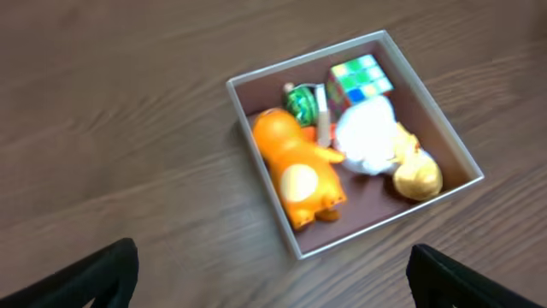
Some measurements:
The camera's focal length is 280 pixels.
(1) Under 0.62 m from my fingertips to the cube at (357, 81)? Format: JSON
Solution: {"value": true}
